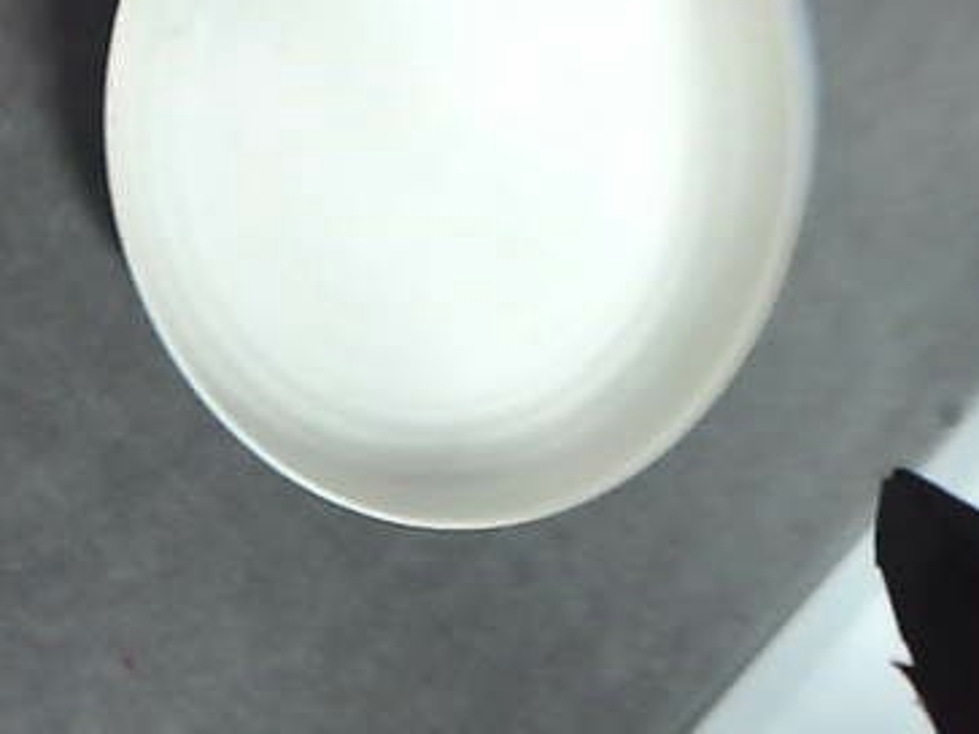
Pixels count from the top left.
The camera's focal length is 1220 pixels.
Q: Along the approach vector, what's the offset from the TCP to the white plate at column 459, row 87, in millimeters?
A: ~222 mm
